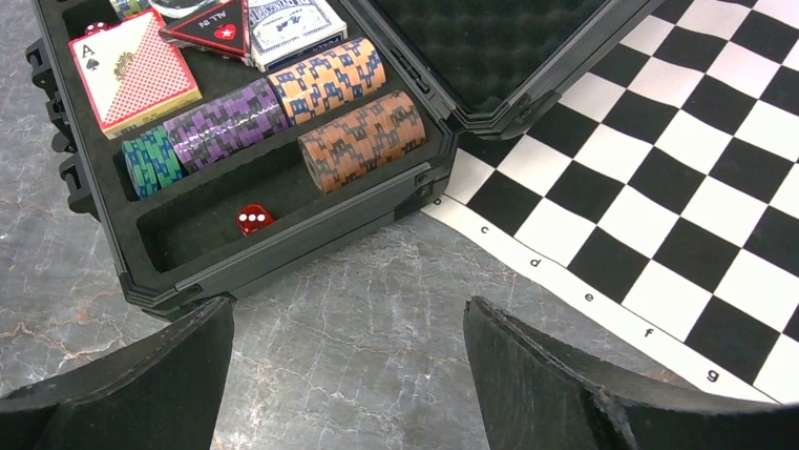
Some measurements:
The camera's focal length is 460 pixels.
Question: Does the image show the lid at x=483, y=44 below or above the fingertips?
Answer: In the image, the lid at x=483, y=44 is above the fingertips.

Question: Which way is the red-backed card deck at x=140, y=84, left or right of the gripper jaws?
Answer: Looks like left.

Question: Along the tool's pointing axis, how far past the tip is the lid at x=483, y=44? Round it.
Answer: About 20 cm, forward only.

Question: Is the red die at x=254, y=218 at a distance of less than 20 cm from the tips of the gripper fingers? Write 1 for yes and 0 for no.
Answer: 1

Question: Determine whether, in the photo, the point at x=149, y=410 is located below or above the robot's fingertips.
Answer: The point at x=149, y=410 appears below the robot's fingertips in the photo.

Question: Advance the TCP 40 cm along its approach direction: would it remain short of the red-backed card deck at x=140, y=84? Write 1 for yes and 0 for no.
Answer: 0

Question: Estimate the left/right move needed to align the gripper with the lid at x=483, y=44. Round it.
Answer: Best guess: 8 cm right.

